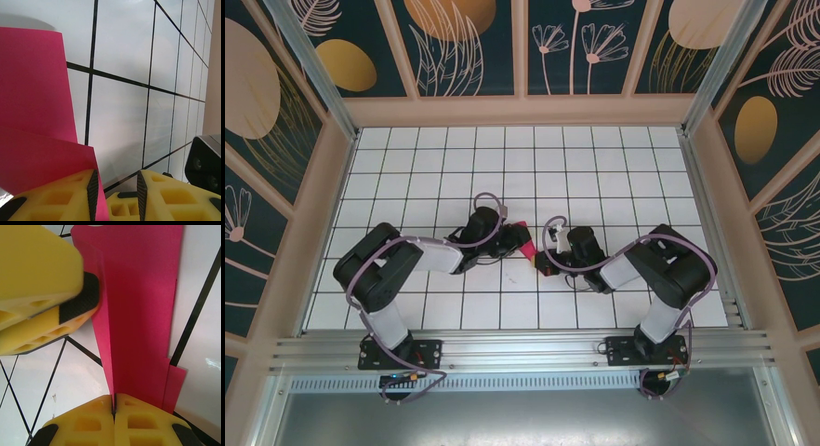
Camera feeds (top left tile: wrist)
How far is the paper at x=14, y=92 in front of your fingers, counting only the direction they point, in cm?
That'd be 1.1 cm.

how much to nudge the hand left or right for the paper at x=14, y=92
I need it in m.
Close to 0.049 m to the left.

